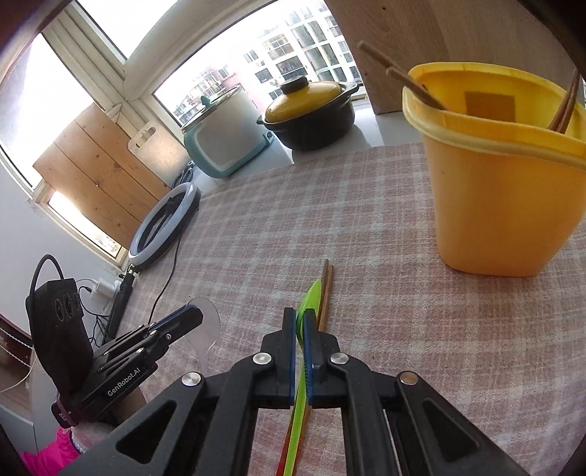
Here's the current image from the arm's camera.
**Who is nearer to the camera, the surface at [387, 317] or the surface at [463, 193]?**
the surface at [463, 193]

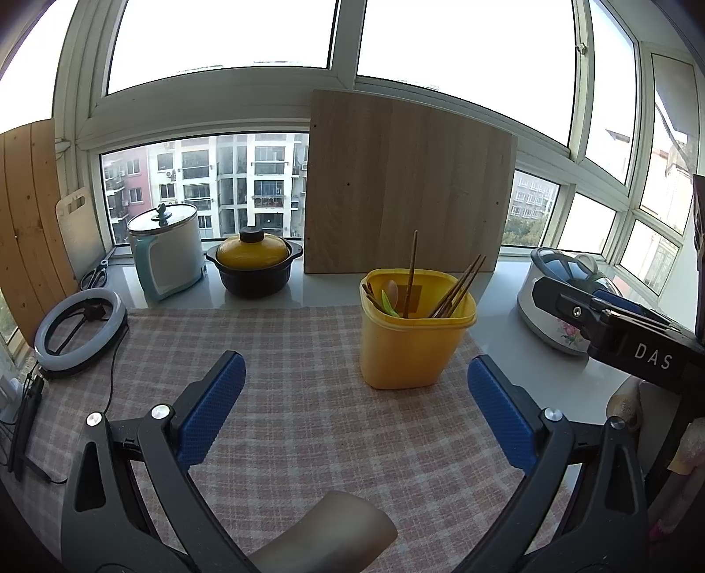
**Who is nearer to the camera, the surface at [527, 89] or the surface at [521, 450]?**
the surface at [521, 450]

